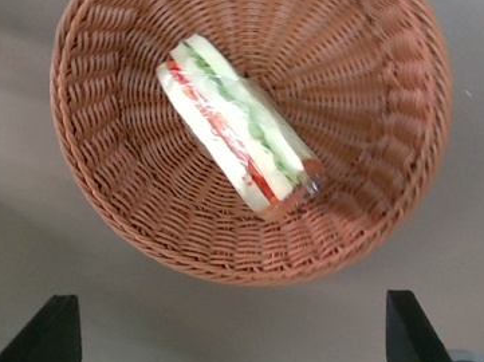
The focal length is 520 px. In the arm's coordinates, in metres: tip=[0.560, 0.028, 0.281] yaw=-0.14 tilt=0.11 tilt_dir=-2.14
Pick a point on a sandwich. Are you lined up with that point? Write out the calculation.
Sandwich: pixel (235, 129)
Going straight down, the gripper lands at: (261, 111)
Offset right in the image ≈ -0.018 m
Offset up in the image ≈ -0.011 m
Image right, in the arm's axes = (cos(yaw), sin(yaw)) = (cos(-0.14), sin(-0.14)) = (0.990, -0.140)
Image up, in the arm's axes = (-sin(yaw), cos(yaw)) = (0.140, 0.990)
Move = offset right * image right + offset up * image up = -0.018 * (0.990, -0.140) + (-0.011) * (0.140, 0.990) = (-0.019, -0.008) m
New position = tip + move = (0.560, 0.028) + (-0.019, -0.008) = (0.541, 0.020) m
Length of the move = sqrt((-0.019)^2 + (-0.008)^2) = 0.021 m
Lined up (within 0.02 m)? 0.021 >= 0.02, so no
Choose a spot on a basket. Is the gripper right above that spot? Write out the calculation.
Basket: pixel (372, 36)
Going straight down, the gripper lands at: (261, 111)
Offset right in the image ≈ 0.083 m
Offset up in the image ≈ 0.039 m
Image right, in the arm's axes = (cos(yaw), sin(yaw)) = (cos(-0.14), sin(-0.14)) = (0.990, -0.140)
Image up, in the arm's axes = (-sin(yaw), cos(yaw)) = (0.140, 0.990)
Move = offset right * image right + offset up * image up = 0.083 * (0.990, -0.140) + 0.039 * (0.140, 0.990) = (0.088, 0.027) m
New position = tip + move = (0.560, 0.028) + (0.088, 0.027) = (0.648, 0.055) m
Length of the move = sqrt(0.088^2 + 0.027^2) = 0.092 m
Lined up (within 0.02 m)? 0.092 >= 0.02, so no
